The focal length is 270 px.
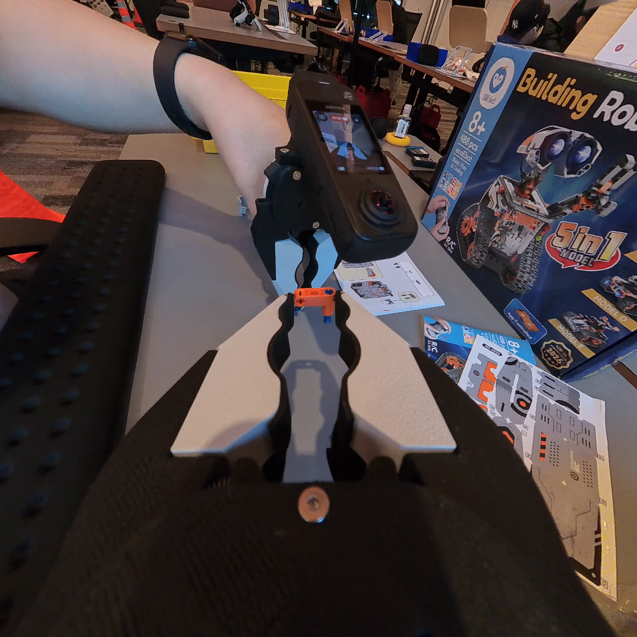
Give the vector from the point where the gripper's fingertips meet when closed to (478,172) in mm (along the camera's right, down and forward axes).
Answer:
(209, -177, 194)

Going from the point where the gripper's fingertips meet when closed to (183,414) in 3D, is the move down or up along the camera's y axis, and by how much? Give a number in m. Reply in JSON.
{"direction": "down", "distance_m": 0.039}

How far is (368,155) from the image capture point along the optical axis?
0.477 feet

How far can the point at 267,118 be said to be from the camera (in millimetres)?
203

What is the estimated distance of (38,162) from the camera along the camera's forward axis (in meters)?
1.79

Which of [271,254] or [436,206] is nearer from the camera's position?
[271,254]

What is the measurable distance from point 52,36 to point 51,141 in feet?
9.10

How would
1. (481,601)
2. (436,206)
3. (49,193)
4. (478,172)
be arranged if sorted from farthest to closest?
1. (49,193)
2. (436,206)
3. (478,172)
4. (481,601)

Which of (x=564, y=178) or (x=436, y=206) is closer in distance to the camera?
(x=564, y=178)

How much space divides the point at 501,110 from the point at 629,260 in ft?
0.71

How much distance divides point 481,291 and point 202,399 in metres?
0.39

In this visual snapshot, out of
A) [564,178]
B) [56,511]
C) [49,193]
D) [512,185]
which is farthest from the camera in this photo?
[49,193]

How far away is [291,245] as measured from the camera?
0.22 m

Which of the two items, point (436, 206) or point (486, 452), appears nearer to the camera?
point (486, 452)

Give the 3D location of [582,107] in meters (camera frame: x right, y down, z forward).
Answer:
(0.233, -0.186, 0.236)

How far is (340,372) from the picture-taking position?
0.26 metres

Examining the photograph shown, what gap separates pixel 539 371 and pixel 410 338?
13.8 cm

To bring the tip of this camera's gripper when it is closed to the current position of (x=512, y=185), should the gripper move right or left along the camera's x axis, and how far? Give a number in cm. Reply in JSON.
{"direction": "right", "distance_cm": 22.3}

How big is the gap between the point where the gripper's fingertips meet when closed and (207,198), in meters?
0.38

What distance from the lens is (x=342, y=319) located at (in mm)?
121

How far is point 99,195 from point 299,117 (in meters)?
0.36

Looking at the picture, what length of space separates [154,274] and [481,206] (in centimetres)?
41.5

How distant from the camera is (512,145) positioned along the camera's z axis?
0.30 metres

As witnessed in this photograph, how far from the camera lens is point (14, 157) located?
1788 mm

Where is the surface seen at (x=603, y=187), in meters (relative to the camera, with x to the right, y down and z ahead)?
(0.244, -0.112, 0.229)

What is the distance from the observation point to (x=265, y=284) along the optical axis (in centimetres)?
32.3

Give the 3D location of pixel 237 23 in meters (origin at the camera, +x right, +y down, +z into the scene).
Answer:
(-0.456, -1.651, 1.495)
